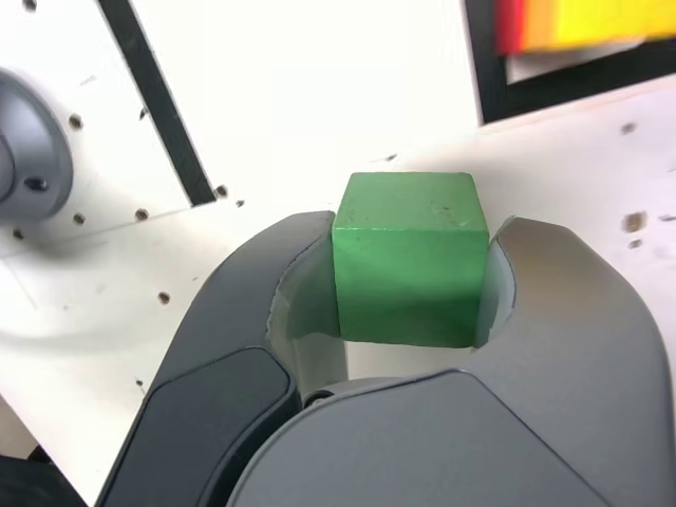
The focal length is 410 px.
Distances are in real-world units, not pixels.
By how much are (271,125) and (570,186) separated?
0.178m

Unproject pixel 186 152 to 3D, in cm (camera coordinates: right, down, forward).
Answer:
(-9.5, -6.5, 26.2)

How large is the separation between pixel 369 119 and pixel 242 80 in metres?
0.077

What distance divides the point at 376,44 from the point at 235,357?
0.654 ft

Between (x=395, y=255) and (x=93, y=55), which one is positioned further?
(x=93, y=55)

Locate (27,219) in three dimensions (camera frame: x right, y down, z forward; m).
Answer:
(-0.217, -0.025, 0.289)

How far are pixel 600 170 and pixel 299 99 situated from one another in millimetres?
175

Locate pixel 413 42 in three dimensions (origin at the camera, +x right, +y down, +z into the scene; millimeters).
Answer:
(42, -112, 216)

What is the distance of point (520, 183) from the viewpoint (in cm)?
23.9

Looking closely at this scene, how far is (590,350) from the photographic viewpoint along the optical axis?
0.063m

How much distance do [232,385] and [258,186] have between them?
0.683ft

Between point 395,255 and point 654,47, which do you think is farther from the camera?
point 654,47

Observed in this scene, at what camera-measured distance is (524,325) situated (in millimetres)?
69

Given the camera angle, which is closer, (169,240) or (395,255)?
(395,255)

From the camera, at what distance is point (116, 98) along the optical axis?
0.253m

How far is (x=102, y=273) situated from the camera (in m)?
0.314

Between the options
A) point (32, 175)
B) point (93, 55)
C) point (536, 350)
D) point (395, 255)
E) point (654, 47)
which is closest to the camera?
point (536, 350)

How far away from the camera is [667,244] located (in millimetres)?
241

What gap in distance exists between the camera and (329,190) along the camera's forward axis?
0.258 meters

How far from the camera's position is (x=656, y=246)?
0.243m

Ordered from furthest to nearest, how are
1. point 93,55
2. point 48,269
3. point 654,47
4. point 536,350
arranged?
point 48,269 → point 93,55 → point 654,47 → point 536,350

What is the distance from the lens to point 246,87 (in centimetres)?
23.9
